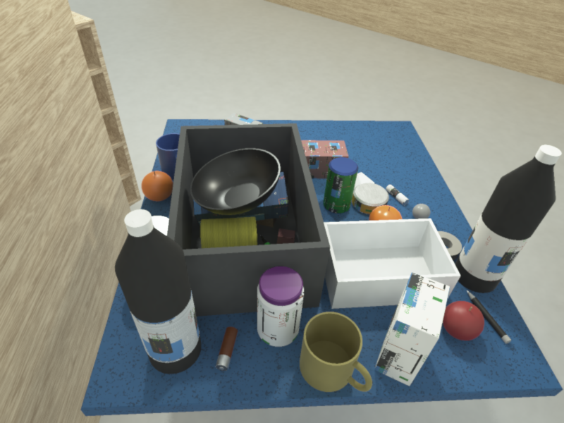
Between the surface at [488, 191] and the mug at pixel [228, 232], the one that comes first in depth is the mug at pixel [228, 232].
Between the surface at [364, 180] and the surface at [209, 253], the one that comes first in depth is the surface at [209, 253].
The distance from the camera to the bottle at pixel [508, 221] is 67 cm.
The battery at pixel [226, 349] lies at roughly 66 cm from the camera.
Relative to the camera, the surface at [368, 280] sits at a depth of 70 cm.
